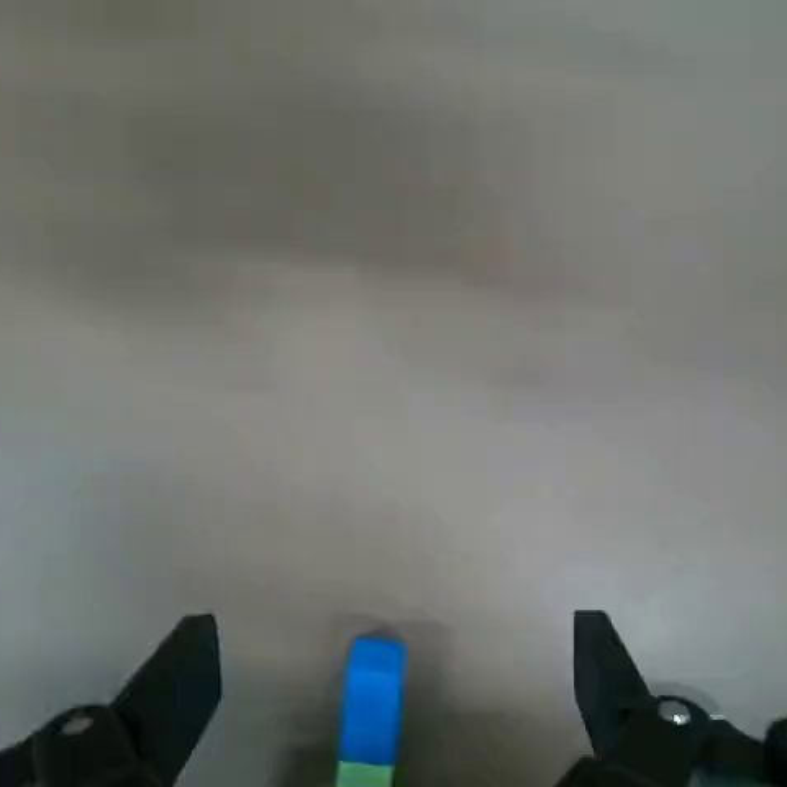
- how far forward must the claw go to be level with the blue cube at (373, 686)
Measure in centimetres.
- It's 4.9 centimetres.
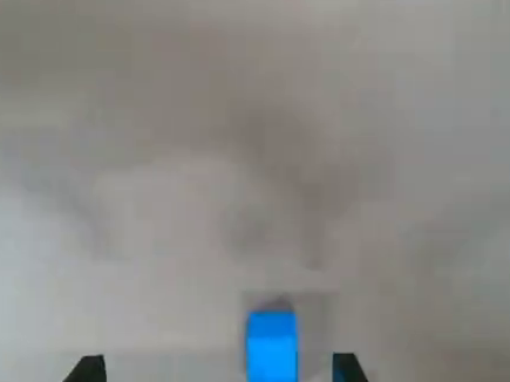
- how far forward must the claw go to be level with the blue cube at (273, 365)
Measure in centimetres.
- It's 1.3 centimetres.
